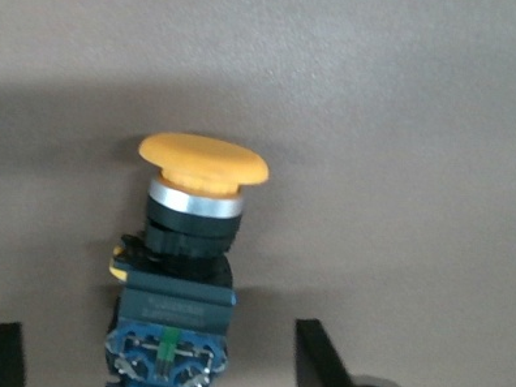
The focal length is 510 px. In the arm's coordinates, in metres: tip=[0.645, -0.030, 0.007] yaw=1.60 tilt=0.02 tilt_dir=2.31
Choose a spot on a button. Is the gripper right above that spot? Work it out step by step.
Button: pixel (179, 266)
Spot straight below the gripper: (158, 334)
Error right in the image ≈ 0.007 m
Error up in the image ≈ 0.027 m
Image right, in the arm's axes = (cos(yaw), sin(yaw)) = (cos(1.60), sin(1.60)) = (-0.029, 1.000)
Image up, in the arm's axes = (-sin(yaw), cos(yaw)) = (-1.000, -0.029)
Move = error right · image right + error up · image up = 0.007 · (-0.029, 1.000) + 0.027 · (-1.000, -0.029) = (-0.027, 0.006) m
New position = tip + move = (0.645, -0.030) + (-0.027, 0.006) = (0.618, -0.024) m
Length of the move = √((-0.027)² + 0.006²) = 0.028 m
Lined up (within 0.02 m)? 0.028 ≥ 0.02, so no
